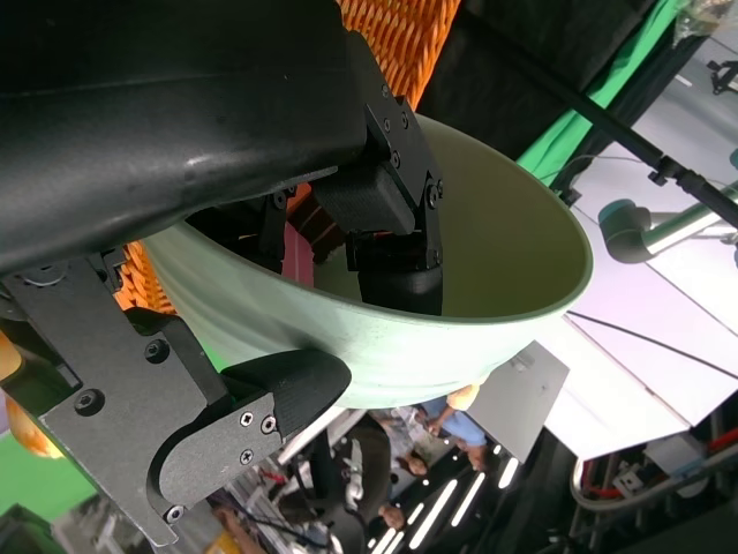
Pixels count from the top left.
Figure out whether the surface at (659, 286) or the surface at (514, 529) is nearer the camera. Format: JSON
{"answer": "surface at (659, 286)"}

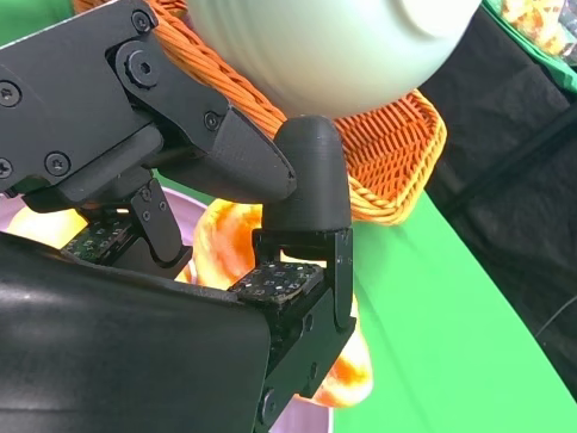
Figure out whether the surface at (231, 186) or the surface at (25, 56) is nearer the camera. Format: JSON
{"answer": "surface at (25, 56)"}

